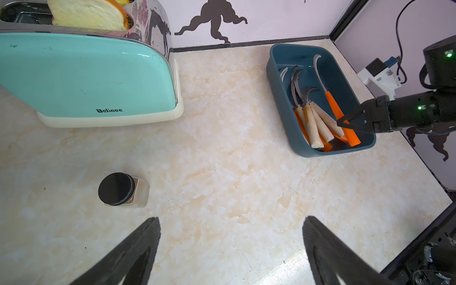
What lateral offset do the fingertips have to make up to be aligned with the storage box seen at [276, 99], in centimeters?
Estimate: 14.2 cm to the right.
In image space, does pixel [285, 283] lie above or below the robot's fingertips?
In the picture, pixel [285, 283] is below the robot's fingertips.
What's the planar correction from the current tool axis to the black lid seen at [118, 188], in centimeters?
To line the gripper up with the black lid seen at [118, 188] in its own frame, it should move 15.9 cm to the left and 7.7 cm down.
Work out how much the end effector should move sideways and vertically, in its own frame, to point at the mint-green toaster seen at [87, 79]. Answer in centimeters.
Go 21.9 cm to the left and 5.1 cm up.
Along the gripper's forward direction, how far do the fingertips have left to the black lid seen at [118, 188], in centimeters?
Looks like 10.9 cm.
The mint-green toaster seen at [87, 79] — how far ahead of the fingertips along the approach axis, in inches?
Approximately 7.6 in.
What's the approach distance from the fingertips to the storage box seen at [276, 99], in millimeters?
Something like 418 mm.
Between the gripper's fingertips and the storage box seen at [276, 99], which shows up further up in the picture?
In the picture, the storage box seen at [276, 99] appears further up.
